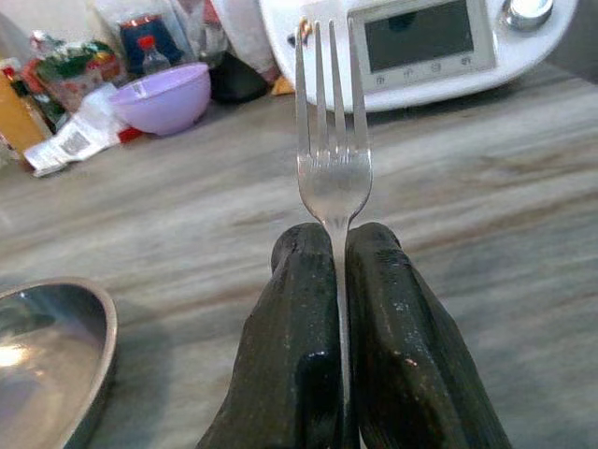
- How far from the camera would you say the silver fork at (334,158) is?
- approximately 12.0 cm
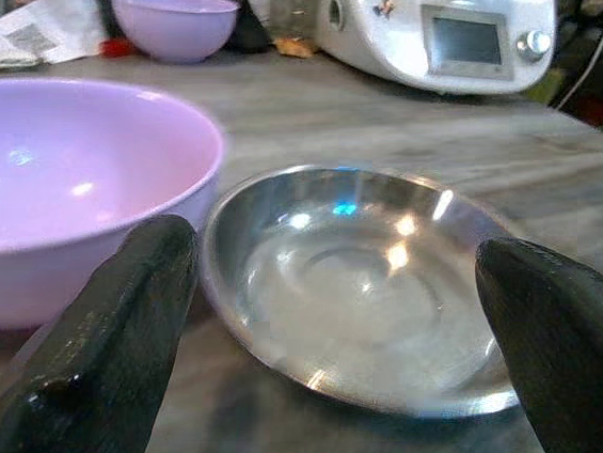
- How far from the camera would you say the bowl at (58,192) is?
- approximately 20.8 cm
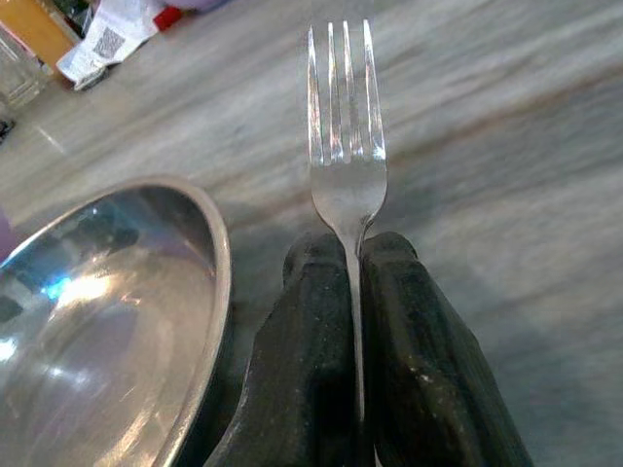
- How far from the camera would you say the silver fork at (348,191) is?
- approximately 12.6 cm
